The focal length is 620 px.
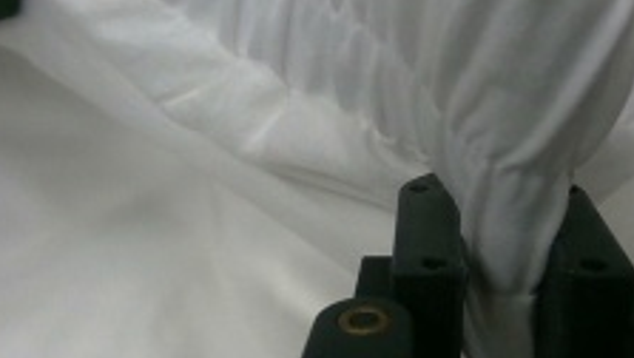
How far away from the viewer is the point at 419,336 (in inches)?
2.97

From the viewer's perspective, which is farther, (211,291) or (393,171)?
(211,291)

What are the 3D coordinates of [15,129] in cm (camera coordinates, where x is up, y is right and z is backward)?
(1.9, -11.4, -26.2)

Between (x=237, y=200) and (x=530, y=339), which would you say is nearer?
(x=530, y=339)

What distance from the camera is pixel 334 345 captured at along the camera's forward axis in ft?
0.225

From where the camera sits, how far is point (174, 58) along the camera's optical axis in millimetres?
166

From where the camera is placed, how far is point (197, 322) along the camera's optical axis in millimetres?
195

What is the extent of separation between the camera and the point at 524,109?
8.0 centimetres

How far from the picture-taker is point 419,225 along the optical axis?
8.7cm

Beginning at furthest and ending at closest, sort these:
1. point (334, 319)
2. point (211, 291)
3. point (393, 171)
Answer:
point (211, 291) > point (393, 171) > point (334, 319)

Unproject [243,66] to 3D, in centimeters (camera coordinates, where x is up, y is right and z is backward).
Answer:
(2.7, -1.7, -15.8)

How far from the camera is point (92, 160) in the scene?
0.244 meters

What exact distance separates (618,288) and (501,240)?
0.71 inches

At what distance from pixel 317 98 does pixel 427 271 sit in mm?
75

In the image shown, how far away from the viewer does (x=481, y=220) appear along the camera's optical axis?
84 mm

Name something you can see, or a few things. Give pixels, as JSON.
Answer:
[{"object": "pleated band", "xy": [493, 126]}]
